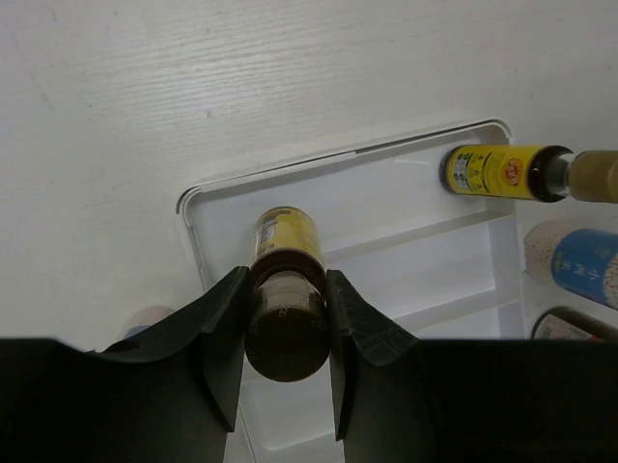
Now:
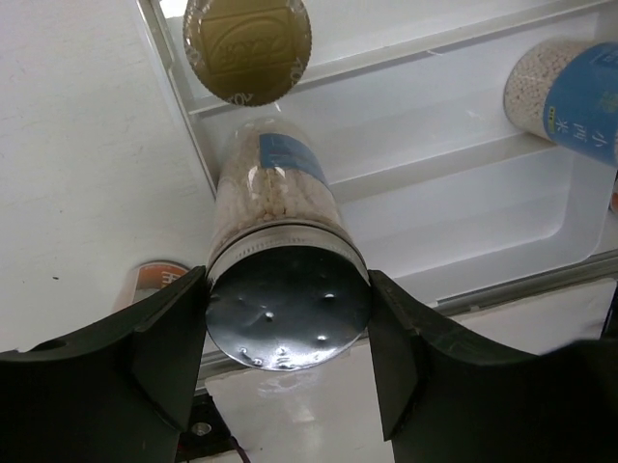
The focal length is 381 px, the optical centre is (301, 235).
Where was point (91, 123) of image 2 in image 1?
[133, 298]
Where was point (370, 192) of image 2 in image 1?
hidden
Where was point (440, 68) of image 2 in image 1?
[387, 258]
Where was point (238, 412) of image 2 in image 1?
out of view
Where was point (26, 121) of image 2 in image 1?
[86, 296]
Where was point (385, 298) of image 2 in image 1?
on the gripper
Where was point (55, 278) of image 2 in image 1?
hidden
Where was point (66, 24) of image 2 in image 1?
[129, 235]
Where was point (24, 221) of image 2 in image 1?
hidden
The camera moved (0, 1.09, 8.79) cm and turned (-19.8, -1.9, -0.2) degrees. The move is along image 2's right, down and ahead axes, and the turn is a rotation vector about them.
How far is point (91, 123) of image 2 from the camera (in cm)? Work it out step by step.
In image 1: (133, 298)
Lens distortion: small
With the camera's turn undone = (133, 298) rotated by (19.8, 1.9, 0.2) degrees = (147, 164)
Shift in x = 147 - 91 = 56 px
Pixels from centre = 147 - 301 = -154 px
Depth = (focal length × move right - pixels from centre × move ahead) / shift = (381 × 0 - (-154) × 8.79) / 56 = (0 - (-1353.66)) / 56 = 1353.66 / 56 = 24.2 cm
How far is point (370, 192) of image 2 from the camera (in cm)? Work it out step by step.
In image 1: hidden, so can't triangulate
Depth ≈ 27.6 cm
